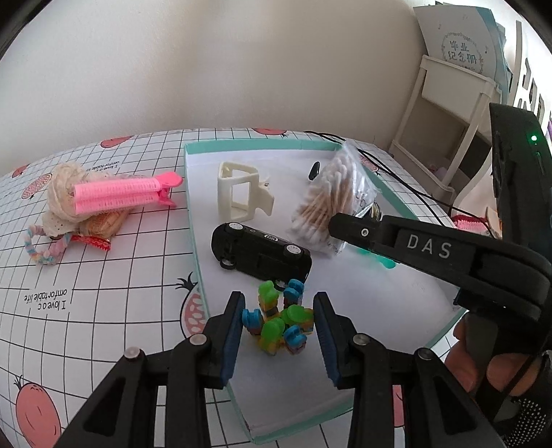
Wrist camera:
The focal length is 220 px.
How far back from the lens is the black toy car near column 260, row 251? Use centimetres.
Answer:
14.9
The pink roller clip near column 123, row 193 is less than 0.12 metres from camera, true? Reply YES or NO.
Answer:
NO
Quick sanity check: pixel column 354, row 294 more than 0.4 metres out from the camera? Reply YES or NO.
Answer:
NO
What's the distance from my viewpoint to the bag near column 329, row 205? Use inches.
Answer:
6.4
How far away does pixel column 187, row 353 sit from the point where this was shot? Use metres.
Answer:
0.061
